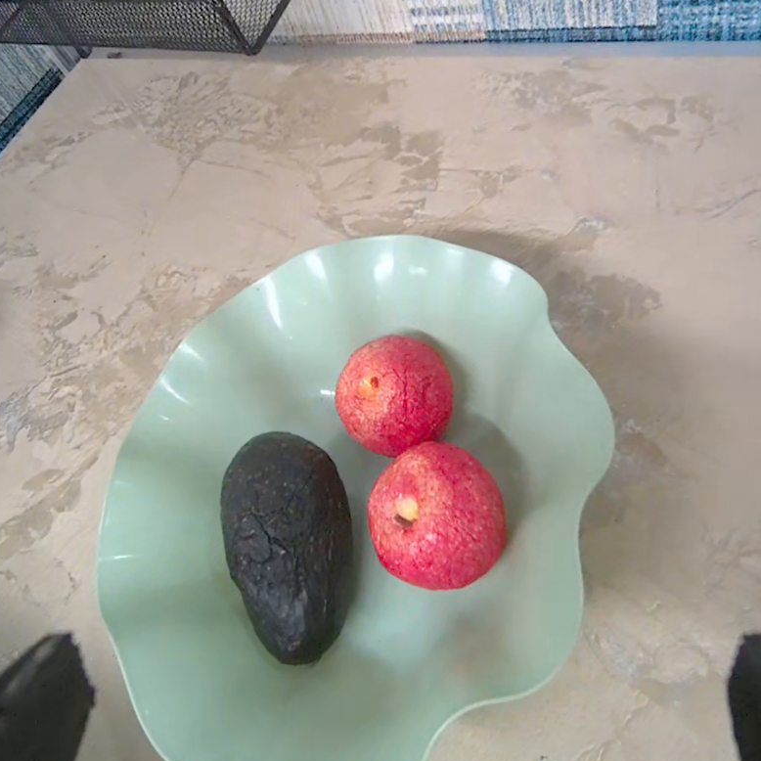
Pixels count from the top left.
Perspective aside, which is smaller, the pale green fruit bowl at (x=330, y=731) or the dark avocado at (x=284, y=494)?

dark avocado

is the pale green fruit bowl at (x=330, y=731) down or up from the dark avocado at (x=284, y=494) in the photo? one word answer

down

